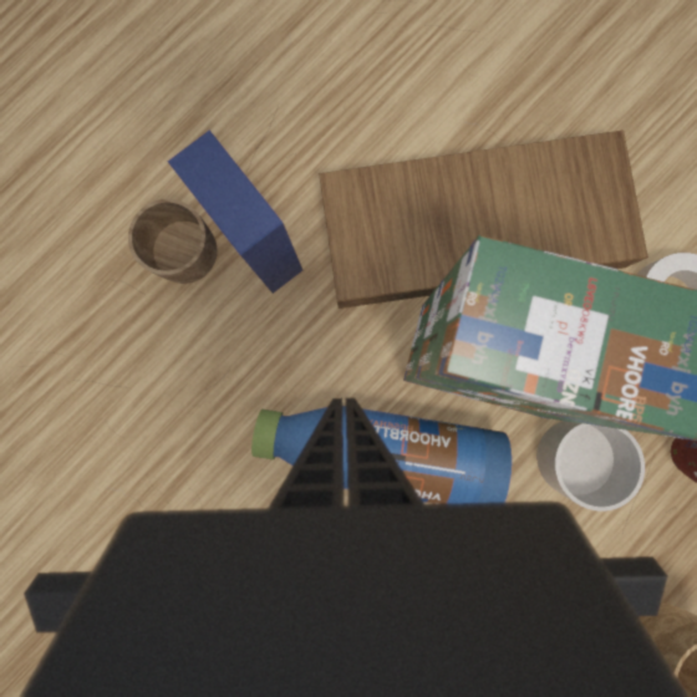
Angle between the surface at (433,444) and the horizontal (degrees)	28
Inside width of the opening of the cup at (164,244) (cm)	4.4
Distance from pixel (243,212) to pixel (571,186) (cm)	21.1
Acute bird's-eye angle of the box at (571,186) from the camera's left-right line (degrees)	8
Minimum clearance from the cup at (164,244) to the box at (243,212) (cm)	0.6
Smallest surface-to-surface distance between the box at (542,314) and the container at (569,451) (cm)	0.6
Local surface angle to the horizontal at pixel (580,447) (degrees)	0
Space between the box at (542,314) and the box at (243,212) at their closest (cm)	8.5
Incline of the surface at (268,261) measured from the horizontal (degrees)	90
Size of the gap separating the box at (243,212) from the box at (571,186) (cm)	2.0
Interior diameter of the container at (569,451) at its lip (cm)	4.9
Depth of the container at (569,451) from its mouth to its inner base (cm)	3.1
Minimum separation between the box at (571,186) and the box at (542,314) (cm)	0.6
